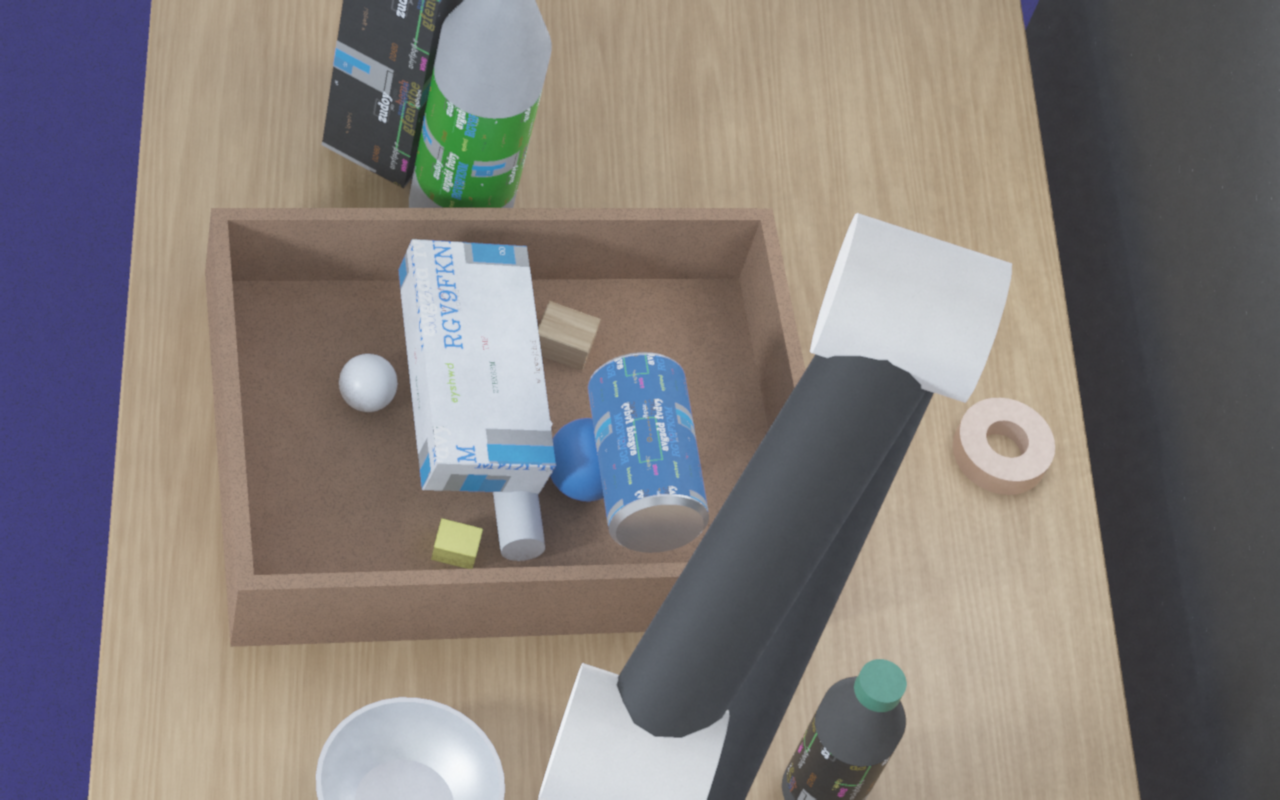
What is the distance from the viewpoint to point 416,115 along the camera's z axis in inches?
76.90

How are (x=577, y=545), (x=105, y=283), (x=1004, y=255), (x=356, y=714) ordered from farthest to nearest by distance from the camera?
(x=105, y=283)
(x=1004, y=255)
(x=577, y=545)
(x=356, y=714)

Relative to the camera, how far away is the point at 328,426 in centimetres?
189.5

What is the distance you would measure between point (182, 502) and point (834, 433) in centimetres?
72.2

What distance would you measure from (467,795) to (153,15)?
676 millimetres

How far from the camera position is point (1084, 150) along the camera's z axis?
2269 millimetres

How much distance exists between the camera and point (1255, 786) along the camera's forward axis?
183.5cm

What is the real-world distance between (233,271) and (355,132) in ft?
0.48

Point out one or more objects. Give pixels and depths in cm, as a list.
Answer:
- bottle (849, 736): 170.7 cm

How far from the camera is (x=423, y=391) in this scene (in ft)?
6.06

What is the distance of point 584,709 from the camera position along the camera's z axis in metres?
1.28

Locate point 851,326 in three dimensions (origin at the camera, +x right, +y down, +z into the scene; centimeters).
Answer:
(9.4, -3.3, 122.5)

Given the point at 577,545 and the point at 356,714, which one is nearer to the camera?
the point at 356,714

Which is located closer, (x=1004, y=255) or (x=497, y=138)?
(x=497, y=138)

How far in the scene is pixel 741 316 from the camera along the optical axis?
2013mm

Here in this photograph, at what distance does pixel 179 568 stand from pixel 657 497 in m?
0.32

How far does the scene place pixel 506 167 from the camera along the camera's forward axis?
193.7 cm

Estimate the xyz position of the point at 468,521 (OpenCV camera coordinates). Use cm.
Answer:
(-11.7, 8.3, 187.4)
